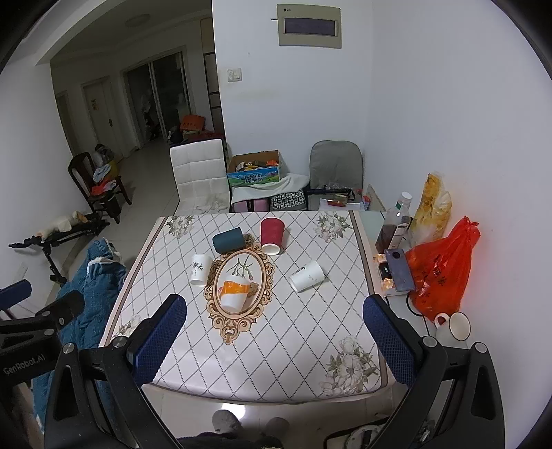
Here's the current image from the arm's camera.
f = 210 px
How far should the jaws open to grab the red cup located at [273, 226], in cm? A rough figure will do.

It measures about 7 cm.

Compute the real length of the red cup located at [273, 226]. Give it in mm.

Roughly 129 mm at its longest.

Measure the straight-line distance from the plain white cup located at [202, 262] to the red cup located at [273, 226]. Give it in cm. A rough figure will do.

Close to 26 cm.

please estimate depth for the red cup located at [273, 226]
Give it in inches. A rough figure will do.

It's 28 in away.

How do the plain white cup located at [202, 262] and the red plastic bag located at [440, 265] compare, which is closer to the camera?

Should be the red plastic bag.

